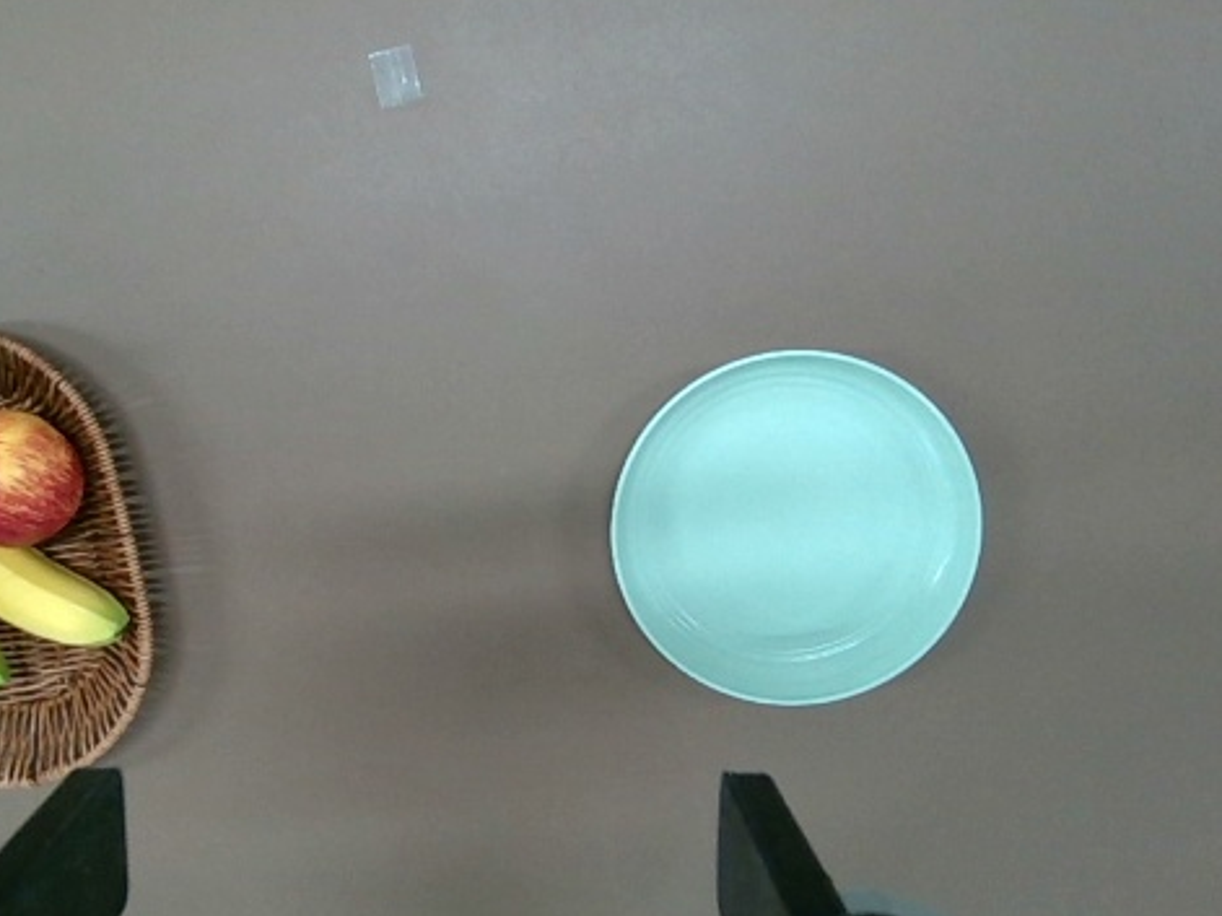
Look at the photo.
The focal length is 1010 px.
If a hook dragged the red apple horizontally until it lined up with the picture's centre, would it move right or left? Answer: right
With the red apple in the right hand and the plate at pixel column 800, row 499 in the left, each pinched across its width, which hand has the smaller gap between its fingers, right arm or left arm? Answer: right arm
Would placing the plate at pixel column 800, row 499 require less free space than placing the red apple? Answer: no
